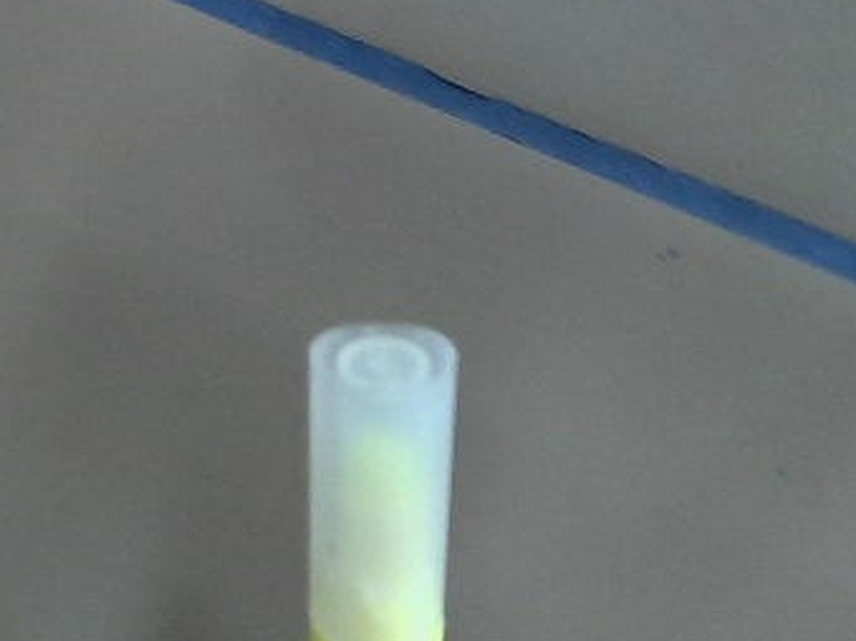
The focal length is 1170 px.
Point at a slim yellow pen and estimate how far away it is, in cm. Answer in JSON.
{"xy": [377, 377], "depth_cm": 13.6}
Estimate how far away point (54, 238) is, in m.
0.344
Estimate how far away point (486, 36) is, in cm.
33.1
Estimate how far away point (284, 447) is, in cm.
33.1
